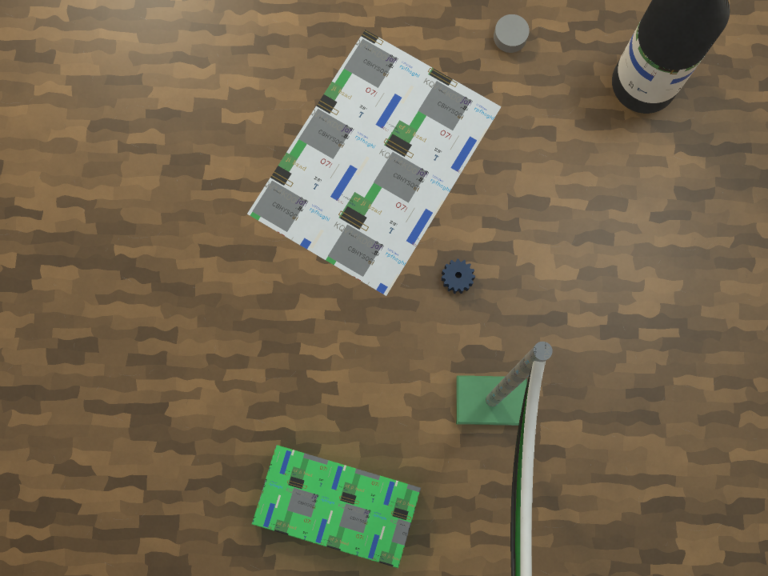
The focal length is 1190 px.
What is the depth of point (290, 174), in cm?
155.7
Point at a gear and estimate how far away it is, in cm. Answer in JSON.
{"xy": [461, 271], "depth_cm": 151.8}
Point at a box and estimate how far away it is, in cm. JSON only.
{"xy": [337, 506], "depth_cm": 143.8}
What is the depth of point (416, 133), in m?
1.571
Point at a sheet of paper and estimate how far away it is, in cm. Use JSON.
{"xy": [374, 162], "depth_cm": 156.2}
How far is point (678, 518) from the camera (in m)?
1.480
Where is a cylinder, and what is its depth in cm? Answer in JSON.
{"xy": [511, 33], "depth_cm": 157.6}
